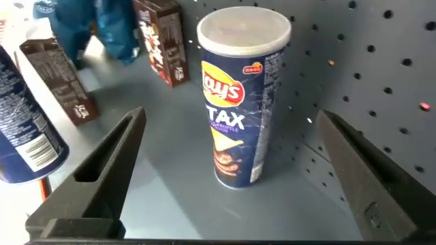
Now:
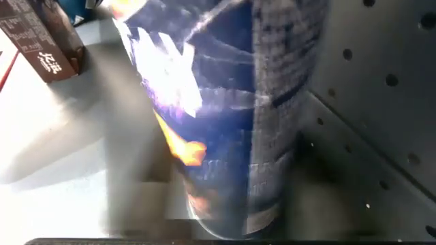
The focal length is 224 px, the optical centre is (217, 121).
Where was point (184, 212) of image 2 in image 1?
[215, 184]
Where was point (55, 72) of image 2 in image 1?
[84, 117]
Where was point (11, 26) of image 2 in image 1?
[61, 91]
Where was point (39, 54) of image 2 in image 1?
[75, 106]
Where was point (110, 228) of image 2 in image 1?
[176, 201]
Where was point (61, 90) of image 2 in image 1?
[92, 129]
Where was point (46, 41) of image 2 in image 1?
[81, 97]
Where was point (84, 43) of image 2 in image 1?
[89, 90]
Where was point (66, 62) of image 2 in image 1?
[92, 109]
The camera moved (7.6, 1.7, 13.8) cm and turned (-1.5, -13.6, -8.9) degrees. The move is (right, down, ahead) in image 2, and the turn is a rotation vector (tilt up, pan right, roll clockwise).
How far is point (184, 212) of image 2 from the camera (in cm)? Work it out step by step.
In image 1: (215, 184)
Lens distortion: small
With the camera's turn undone = (215, 184) rotated by (1.5, 13.6, 8.9) degrees = (259, 182)
Parallax in x = 259 - 184 = 75 px
Pixels from centre = 259 - 217 = 42 px
Depth = (focal length * move right - pixels from centre * move ahead) / parallax = (224 * 7.6 - 42 * 13.8) / 75 = (1702.4 - 579.6) / 75 = 1122.8 / 75 = 15.0 cm
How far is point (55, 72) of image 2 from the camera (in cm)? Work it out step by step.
In image 1: (84, 117)
Lens distortion: small
With the camera's turn undone = (84, 117) rotated by (1.5, 13.6, 8.9) degrees = (150, 97)
Parallax in x = 150 - 55 = 95 px
Pixels from centre = 150 - 217 = -67 px
Depth = (focal length * move right - pixels from centre * move ahead) / parallax = (224 * 7.6 - (-67) * 13.8) / 95 = (1702.4 - (-924.6)) / 95 = 2627 / 95 = 27.7 cm
